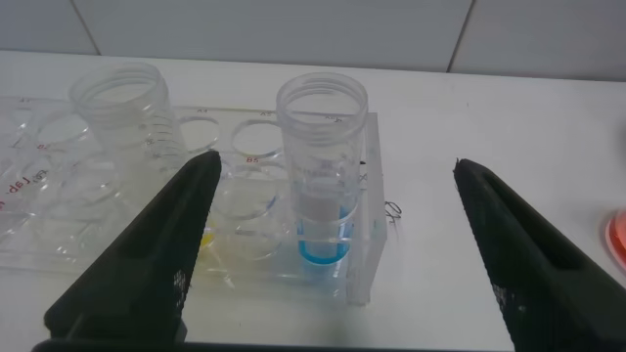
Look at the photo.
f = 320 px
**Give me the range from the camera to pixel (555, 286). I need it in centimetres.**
The depth is 7.0 centimetres.

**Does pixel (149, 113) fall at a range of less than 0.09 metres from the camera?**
No

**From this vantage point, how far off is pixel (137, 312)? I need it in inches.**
Depth: 2.6 inches.

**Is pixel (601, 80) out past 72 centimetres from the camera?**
No

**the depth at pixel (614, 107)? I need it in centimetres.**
Approximately 30.7 centimetres.

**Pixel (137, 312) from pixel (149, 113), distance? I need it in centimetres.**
Estimated: 8.0 centimetres.

